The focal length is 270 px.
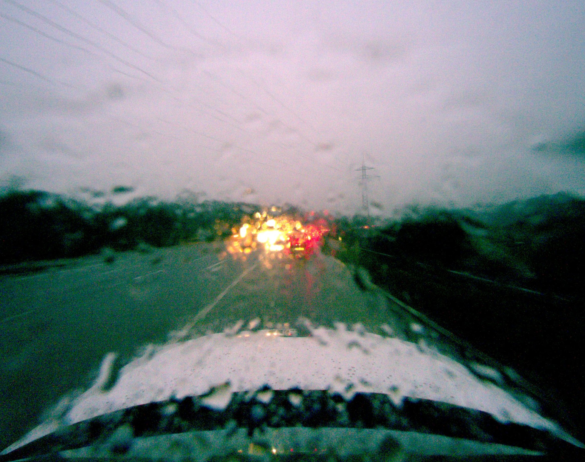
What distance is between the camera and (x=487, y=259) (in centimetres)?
995

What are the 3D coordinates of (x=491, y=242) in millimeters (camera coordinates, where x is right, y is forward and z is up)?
(8538, 11639, -460)

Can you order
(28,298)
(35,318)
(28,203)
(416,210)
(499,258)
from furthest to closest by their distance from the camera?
(28,203) > (416,210) > (499,258) > (28,298) > (35,318)

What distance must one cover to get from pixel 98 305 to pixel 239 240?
32769 mm

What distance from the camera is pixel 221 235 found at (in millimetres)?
38996

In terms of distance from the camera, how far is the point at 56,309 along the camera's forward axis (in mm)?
5153

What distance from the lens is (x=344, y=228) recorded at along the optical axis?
17389 millimetres

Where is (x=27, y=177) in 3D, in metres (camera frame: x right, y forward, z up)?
(-27.82, 27.04, 5.56)

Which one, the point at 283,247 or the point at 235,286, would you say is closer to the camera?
the point at 235,286

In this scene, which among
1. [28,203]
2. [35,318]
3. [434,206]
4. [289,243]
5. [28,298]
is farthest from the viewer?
[28,203]

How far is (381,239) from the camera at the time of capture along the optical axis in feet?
69.4

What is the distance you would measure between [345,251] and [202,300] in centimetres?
1259

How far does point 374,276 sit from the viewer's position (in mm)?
8159

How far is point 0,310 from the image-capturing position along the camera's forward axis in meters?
5.13

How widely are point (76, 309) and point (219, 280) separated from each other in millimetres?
3555

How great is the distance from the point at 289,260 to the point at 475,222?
28.0 feet

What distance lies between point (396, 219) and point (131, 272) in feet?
55.1

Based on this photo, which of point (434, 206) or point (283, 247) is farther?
point (434, 206)

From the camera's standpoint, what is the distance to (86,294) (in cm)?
643

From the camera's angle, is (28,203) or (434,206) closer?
(434,206)

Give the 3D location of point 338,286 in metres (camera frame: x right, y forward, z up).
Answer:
(1.20, 7.02, -1.45)

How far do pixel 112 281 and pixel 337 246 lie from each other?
497 inches

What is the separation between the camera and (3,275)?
29.3 ft
